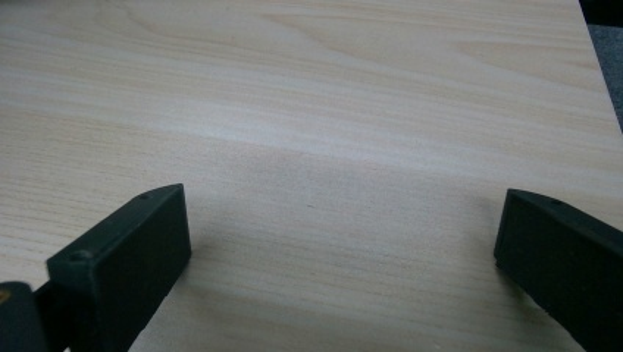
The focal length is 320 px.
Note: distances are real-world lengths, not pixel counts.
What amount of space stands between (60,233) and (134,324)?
3.7 cm

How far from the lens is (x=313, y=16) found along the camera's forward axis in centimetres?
9.8

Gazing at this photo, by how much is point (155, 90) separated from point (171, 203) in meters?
0.047

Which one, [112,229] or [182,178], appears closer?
[112,229]

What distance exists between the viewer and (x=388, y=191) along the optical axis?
7.0 cm

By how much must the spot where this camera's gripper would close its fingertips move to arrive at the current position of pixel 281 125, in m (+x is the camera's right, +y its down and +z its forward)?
(-0.016, -0.019, -0.034)

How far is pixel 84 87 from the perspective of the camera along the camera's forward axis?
8.4 centimetres

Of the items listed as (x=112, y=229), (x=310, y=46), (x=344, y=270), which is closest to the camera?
(x=112, y=229)

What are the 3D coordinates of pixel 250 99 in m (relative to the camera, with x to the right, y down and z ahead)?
(-0.016, -0.020, 0.083)

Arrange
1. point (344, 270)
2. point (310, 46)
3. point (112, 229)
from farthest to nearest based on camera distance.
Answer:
point (310, 46) → point (344, 270) → point (112, 229)

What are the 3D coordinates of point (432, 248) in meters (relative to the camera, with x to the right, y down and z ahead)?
(0.024, 0.015, 0.064)

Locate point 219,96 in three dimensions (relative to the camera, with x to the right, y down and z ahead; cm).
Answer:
(-2.4, -2.1, 8.3)

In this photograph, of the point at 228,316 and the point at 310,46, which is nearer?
the point at 228,316

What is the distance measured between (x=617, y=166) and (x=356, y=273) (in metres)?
0.067

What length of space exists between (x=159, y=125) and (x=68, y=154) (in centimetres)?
2.1

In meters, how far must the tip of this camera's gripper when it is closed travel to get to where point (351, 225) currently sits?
0.046

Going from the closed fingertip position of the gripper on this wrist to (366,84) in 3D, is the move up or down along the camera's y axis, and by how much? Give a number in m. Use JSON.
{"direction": "up", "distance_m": 0.031}

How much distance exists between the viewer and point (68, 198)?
0.069m

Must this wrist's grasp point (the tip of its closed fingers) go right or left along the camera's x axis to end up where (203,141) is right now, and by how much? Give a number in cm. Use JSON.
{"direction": "left", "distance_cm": 3.4}

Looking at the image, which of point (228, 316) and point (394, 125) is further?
point (394, 125)

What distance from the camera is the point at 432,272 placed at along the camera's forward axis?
0.062 metres

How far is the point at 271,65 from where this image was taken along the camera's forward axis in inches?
3.48

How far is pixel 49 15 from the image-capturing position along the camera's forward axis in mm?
98

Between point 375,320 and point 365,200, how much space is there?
0.078ft

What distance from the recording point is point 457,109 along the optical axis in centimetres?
8.1

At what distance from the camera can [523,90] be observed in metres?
0.084

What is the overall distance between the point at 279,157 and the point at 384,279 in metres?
0.035
